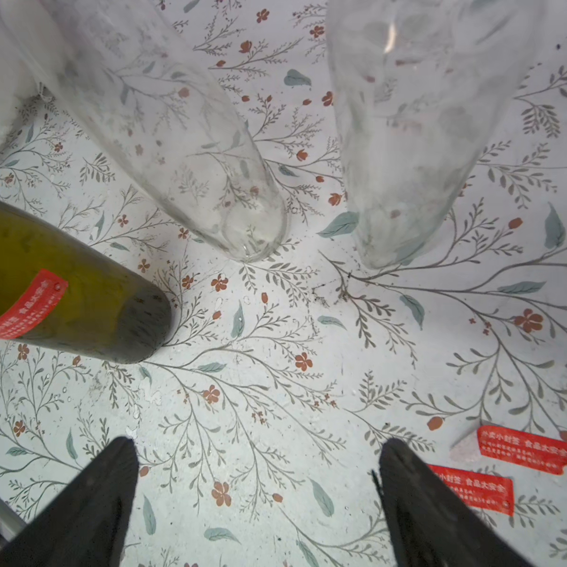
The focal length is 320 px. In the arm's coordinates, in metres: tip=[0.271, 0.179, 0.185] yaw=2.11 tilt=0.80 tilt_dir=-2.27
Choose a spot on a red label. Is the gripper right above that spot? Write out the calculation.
Red label: pixel (42, 296)
Spot straight below the gripper: (330, 407)
Error right in the image ≈ -0.150 m
Error up in the image ≈ 0.065 m
Image right, in the arm's axes = (cos(yaw), sin(yaw)) = (cos(2.11), sin(2.11)) = (-0.513, 0.858)
Image up, in the arm's axes = (-sin(yaw), cos(yaw)) = (-0.858, -0.513)
Move = error right × image right + error up × image up = -0.150 × (-0.513, 0.858) + 0.065 × (-0.858, -0.513) = (0.021, -0.162) m
Goal = tip + move = (0.271, 0.179) + (0.021, -0.162) = (0.292, 0.017) m
Length of the move = √(0.021² + (-0.162)²) = 0.163 m
Lined up (within 0.02 m)? 0.163 ≥ 0.02, so no
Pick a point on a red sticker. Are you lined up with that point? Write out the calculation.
Red sticker: pixel (543, 453)
Spot straight below the gripper: (330, 407)
Error right in the image ≈ 0.137 m
Error up in the image ≈ -0.022 m
Image right, in the arm's axes = (cos(yaw), sin(yaw)) = (cos(2.11), sin(2.11)) = (-0.513, 0.858)
Image up, in the arm's axes = (-sin(yaw), cos(yaw)) = (-0.858, -0.513)
Move = error right × image right + error up × image up = 0.137 × (-0.513, 0.858) + (-0.022) × (-0.858, -0.513) = (-0.051, 0.129) m
Goal = tip + move = (0.271, 0.179) + (-0.051, 0.129) = (0.220, 0.308) m
Length of the move = √((-0.051)² + 0.129²) = 0.139 m
Lined up (within 0.02 m)? 0.139 ≥ 0.02, so no
